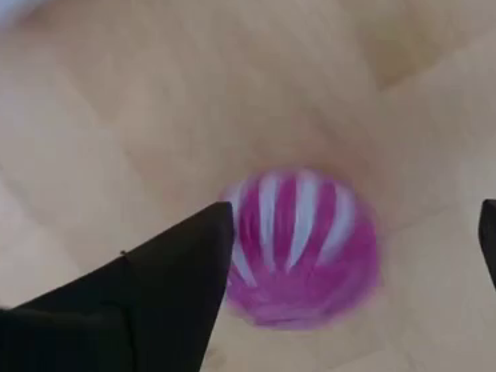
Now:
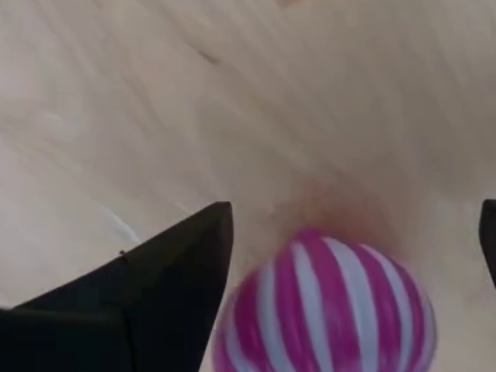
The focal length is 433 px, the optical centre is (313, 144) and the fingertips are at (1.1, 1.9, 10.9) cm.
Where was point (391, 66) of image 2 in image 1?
[457, 135]
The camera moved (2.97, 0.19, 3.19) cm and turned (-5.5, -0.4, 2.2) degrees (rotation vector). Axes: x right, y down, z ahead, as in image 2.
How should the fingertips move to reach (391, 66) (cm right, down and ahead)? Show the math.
In image 1: (457, 135)
Lens distortion: small
With the camera's turn undone = (457, 135) rotated by (5.5, 0.4, -2.2) degrees = (460, 87)
Parallax in x = 460 - 391 = 69 px
Pixels from centre = 460 - 313 = 147 px
Depth = (focal length × move right - pixels from centre × move ahead) / parallax = (433 × 2.97 - 147 × 3.19) / 69 = (1286.01 - 468.93) / 69 = 817.08 / 69 = 11.8 cm
Right of the camera = (x - centre x) × depth / focal length = (391 - 313) × 11.8 / 433 = 2.1 cm
Down from the camera = (y - centre y) × depth / focal length = (66 - 144) × 11.8 / 433 = -2.1 cm
From the fingertips = (right, down, depth) - fingertips = (2.1, -2.1, 11.8) - (1.1, 1.9, 10.9) = (1.0, -4.0, 0.9) cm
Between the fingers? no
